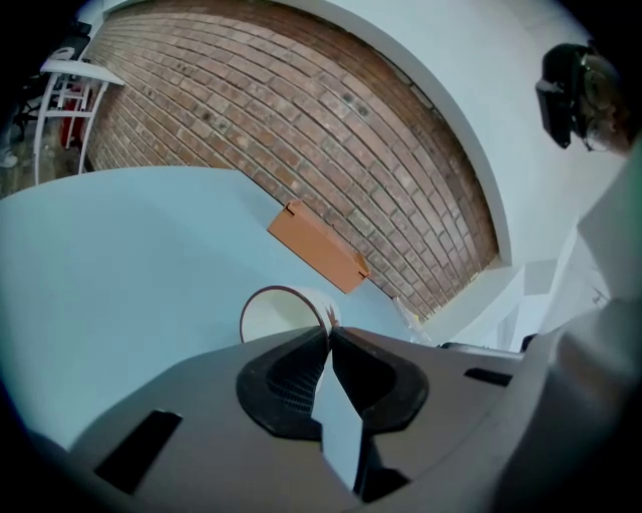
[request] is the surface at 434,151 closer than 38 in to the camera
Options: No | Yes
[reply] Yes
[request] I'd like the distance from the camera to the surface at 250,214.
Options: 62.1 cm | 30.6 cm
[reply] 30.6 cm
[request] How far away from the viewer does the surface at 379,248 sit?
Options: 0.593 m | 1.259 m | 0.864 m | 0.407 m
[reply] 0.593 m
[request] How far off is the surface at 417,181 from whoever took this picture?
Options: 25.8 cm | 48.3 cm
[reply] 48.3 cm
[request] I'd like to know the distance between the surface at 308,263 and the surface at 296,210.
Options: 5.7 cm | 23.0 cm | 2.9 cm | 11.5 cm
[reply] 11.5 cm
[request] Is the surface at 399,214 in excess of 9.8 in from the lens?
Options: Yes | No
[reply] Yes
